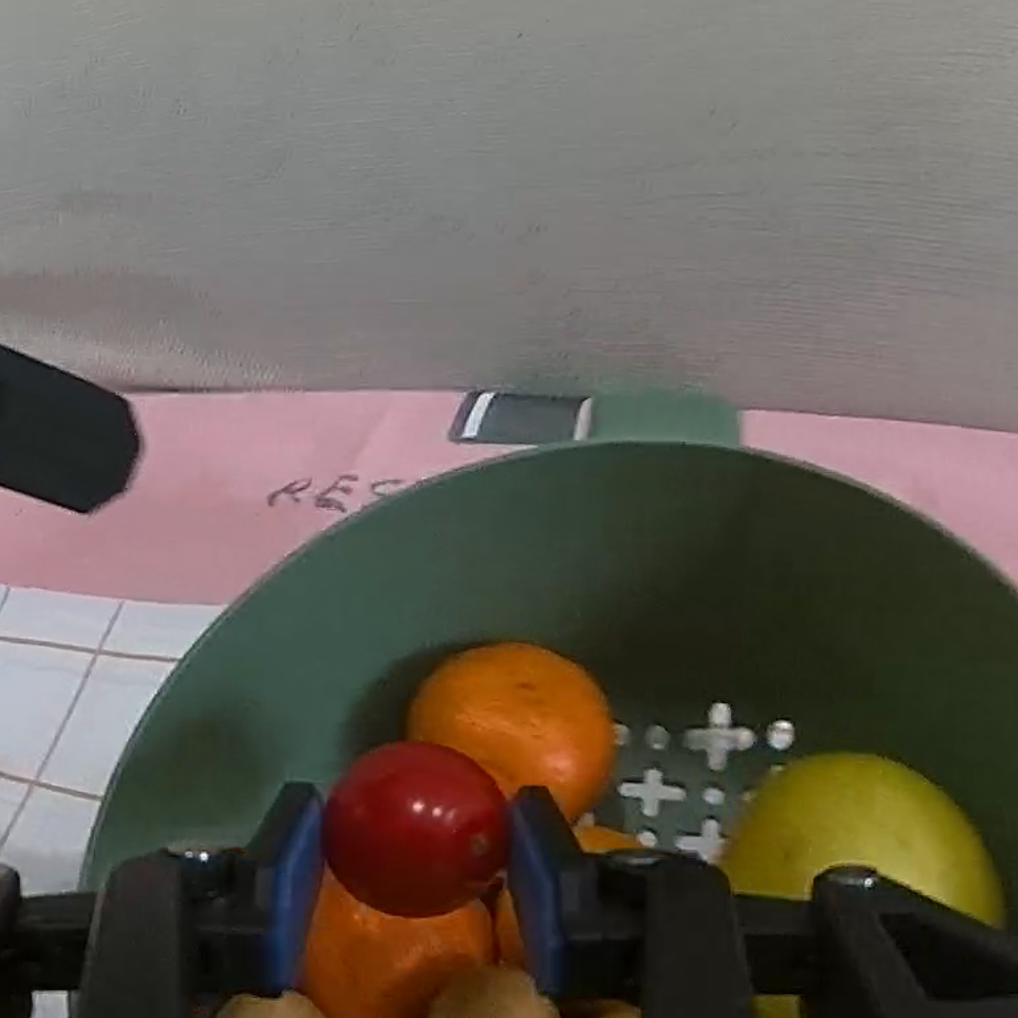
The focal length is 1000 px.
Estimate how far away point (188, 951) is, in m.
0.083
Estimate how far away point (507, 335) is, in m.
0.341
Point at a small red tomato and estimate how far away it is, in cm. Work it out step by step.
Position in the image: (414, 826)
Edges: (415, 742), (415, 916)
Apparent size = 916 - 742 = 174 px
Real size ≈ 2.4 cm
Depth = focal length × real size / apparent size = 1000 × 2.4 / 174 = 13.8 cm
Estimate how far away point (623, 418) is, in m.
0.320
